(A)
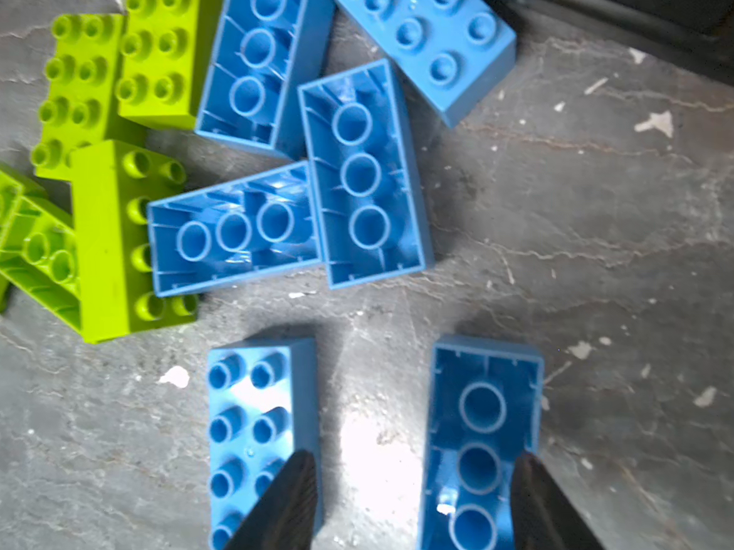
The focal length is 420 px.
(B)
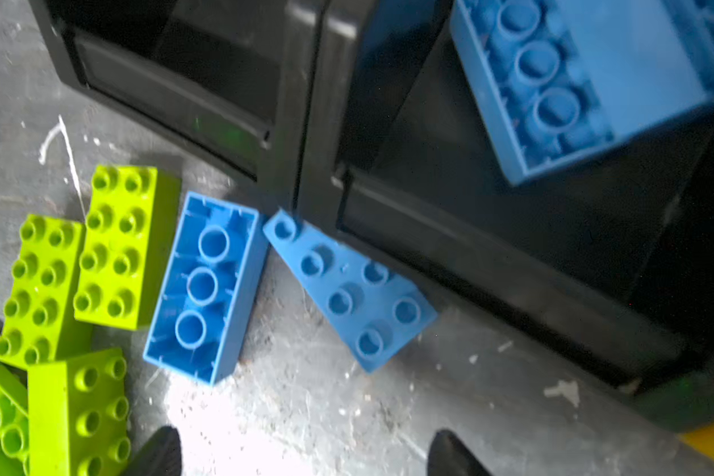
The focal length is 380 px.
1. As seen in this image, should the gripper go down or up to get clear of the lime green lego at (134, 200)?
down
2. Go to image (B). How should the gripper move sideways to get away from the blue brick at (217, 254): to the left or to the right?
right
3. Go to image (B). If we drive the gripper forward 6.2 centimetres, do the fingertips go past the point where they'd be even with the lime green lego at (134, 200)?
no
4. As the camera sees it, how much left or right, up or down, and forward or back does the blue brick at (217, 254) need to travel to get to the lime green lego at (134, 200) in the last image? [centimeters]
left 3.8, up 2.1 and forward 1.0
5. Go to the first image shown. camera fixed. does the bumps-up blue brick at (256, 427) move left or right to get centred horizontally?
right
